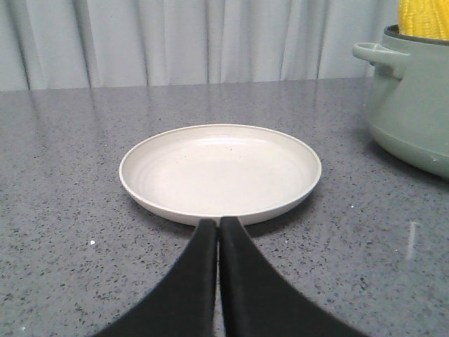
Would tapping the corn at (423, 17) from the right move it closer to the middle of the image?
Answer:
yes
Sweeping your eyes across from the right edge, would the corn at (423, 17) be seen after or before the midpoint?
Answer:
before
